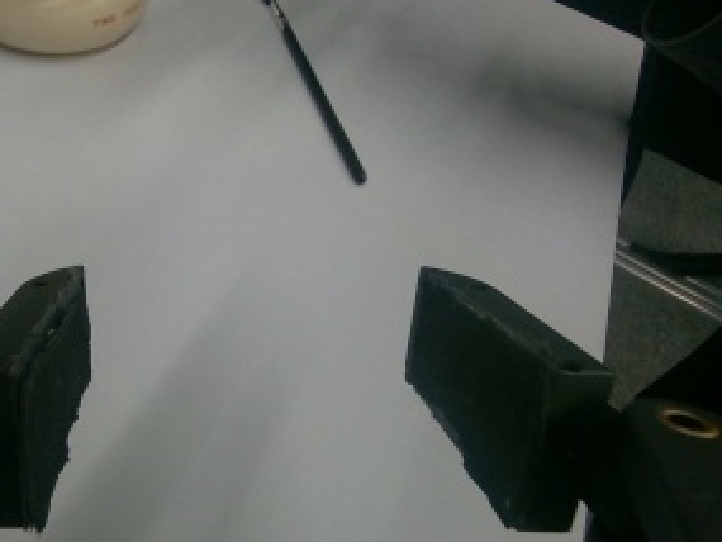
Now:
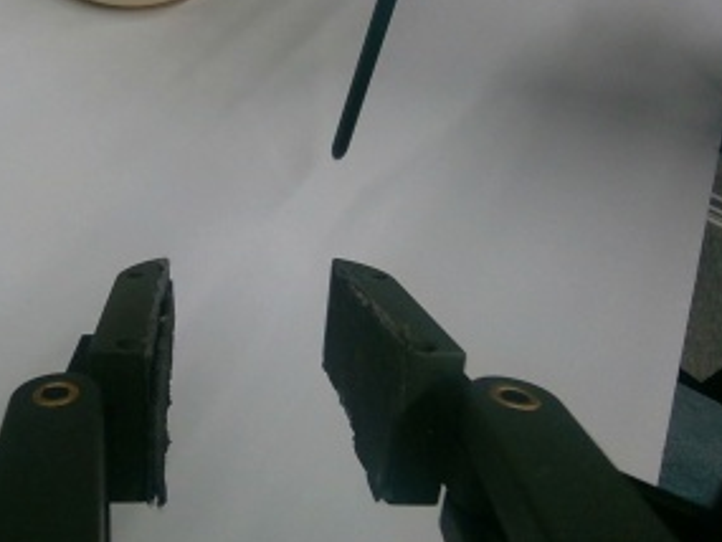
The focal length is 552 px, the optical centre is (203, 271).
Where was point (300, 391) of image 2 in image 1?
[221, 484]
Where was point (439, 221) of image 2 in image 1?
[365, 292]
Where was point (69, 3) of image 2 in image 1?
out of view
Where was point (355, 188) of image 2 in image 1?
[281, 256]
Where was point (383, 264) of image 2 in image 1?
[309, 339]
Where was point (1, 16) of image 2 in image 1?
out of view
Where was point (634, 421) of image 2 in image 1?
hidden
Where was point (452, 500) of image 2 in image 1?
on the gripper
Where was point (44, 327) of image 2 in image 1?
out of view
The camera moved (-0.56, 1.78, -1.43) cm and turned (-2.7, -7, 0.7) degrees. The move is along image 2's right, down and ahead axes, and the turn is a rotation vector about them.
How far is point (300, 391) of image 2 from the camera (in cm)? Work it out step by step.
In image 1: (221, 484)
Lens distortion: small
Corrected for the turn = (221, 484) rotated by (2.7, 7, -0.7) degrees = (291, 456)
Shift in y = 456 − 391 = 65 px
Pixels from centre = 456 − 271 = 185 px
Depth = (focal length × move down − pixels from centre × move ahead) ÷ shift = (552 × 1.78 − 185 × (-1.43)) ÷ 65 = (982.56 − (-264.55)) ÷ 65 = 1247.11 ÷ 65 = 19.2 cm
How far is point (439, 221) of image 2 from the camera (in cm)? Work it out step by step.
In image 1: (365, 292)
Lens distortion: small
Corrected for the turn = (365, 292) rotated by (2.7, 7, -0.7) degrees = (441, 264)
Shift in y = 264 − 221 = 43 px
Pixels from centre = 264 − 271 = -7 px
Depth = (focal length × move down − pixels from centre × move ahead) ÷ shift = (552 × 1.78 − (-7) × (-1.43)) ÷ 43 = (982.56 − 10.01) ÷ 43 = 972.55 ÷ 43 = 22.6 cm
